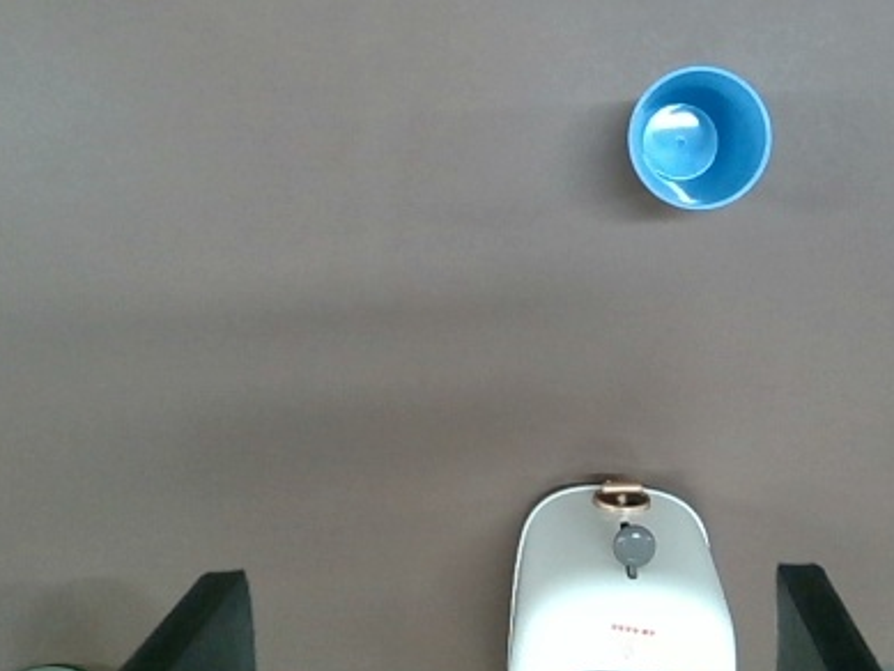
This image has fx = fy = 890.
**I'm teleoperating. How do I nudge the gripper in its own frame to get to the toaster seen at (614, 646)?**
Right 3.7 centimeters, then down 19.2 centimeters, then forward 30.7 centimeters

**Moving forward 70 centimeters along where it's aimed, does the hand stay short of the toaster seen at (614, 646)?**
No

